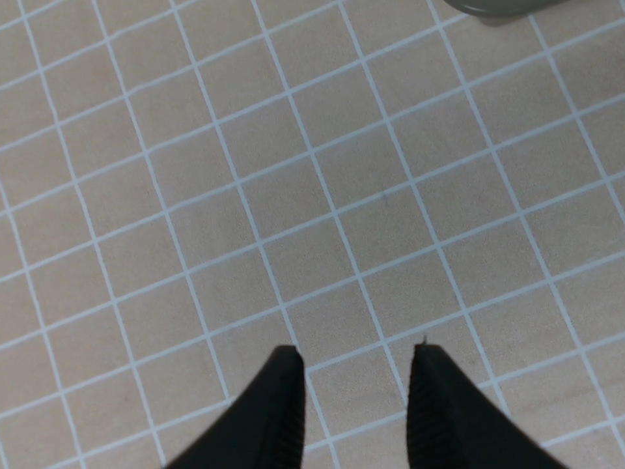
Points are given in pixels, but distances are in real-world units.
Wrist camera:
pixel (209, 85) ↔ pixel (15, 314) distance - 18 cm.
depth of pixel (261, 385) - 10 cm.
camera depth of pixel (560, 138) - 32 cm.
